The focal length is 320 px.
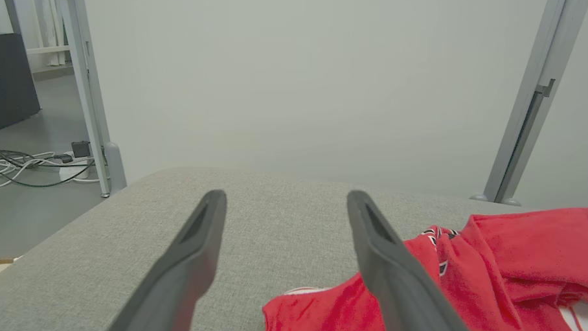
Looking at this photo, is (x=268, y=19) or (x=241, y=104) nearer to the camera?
(x=268, y=19)

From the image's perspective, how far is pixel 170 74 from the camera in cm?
77.0

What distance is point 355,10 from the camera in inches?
24.59

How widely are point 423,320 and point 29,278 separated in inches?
13.76

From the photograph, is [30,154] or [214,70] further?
[30,154]

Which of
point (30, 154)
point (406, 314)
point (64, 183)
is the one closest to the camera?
point (406, 314)

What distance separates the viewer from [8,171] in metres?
1.22

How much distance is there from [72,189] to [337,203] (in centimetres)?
112.4

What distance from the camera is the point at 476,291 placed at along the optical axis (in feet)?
0.69

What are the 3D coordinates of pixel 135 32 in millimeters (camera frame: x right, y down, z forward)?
(-374, -312, 751)

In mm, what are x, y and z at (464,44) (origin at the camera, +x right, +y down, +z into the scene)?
(323, -229, 602)

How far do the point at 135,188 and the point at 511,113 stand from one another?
0.70 metres

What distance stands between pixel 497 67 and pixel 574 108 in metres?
0.17

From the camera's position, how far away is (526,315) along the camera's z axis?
0.23 metres

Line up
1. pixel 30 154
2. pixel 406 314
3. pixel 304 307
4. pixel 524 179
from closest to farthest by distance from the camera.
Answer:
1. pixel 406 314
2. pixel 304 307
3. pixel 524 179
4. pixel 30 154

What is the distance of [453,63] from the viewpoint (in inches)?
24.37

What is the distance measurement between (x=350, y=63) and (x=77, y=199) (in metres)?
1.01

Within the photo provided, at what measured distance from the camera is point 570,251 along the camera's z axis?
24.1 cm

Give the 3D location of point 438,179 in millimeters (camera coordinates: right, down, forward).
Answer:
(325, 32, 712)

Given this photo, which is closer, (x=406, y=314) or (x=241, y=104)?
(x=406, y=314)

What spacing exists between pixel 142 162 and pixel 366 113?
0.63m

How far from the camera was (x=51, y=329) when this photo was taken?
0.22m

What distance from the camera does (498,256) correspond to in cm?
25.4
